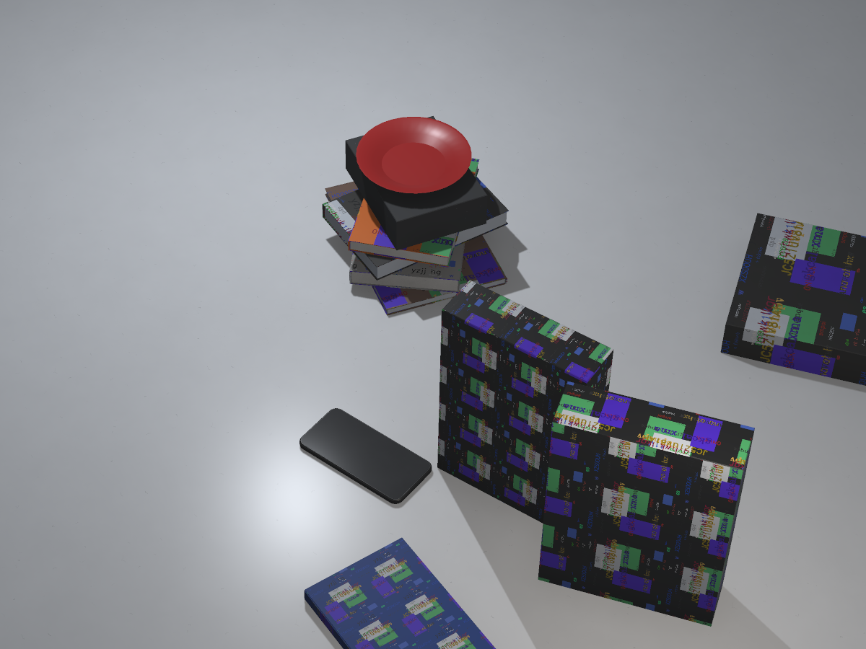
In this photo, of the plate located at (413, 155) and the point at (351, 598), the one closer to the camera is the point at (351, 598).
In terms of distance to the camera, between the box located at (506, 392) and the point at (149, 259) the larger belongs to the point at (149, 259).
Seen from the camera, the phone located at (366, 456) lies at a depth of 228 centimetres.
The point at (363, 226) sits 245 centimetres from the camera.
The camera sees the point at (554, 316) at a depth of 245 centimetres.
